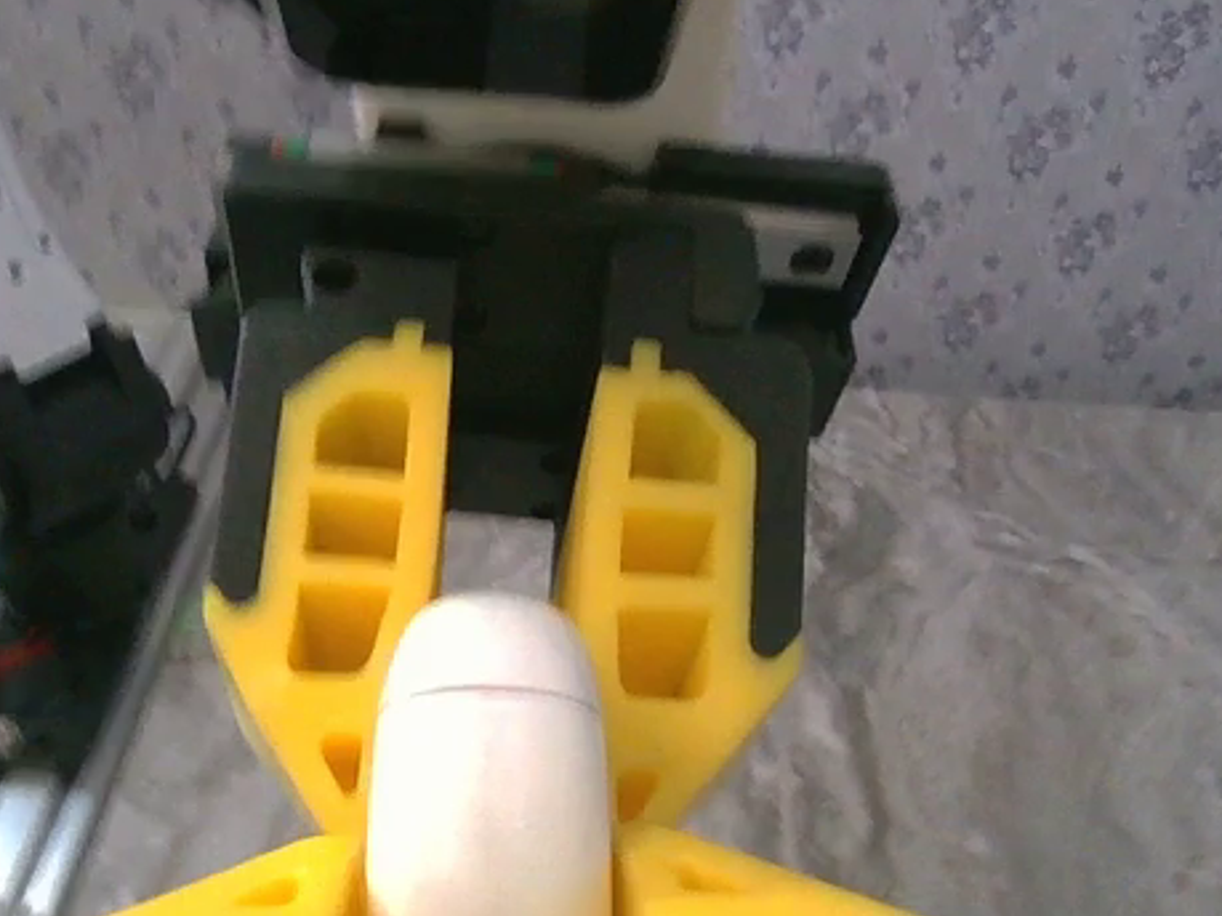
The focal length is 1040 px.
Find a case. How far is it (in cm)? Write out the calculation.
Pixel: (480, 864)
Opposite edges: (363, 860), (611, 860)
Apparent span = 611 - 363 = 248 px
True span ≈ 2.0 cm
Distance from the camera = focal length · true span / apparent span = 1040 · 2.0 / 248 = 8.4 cm
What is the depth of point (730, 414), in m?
0.126
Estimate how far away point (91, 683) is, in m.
0.474
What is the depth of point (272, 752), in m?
0.115
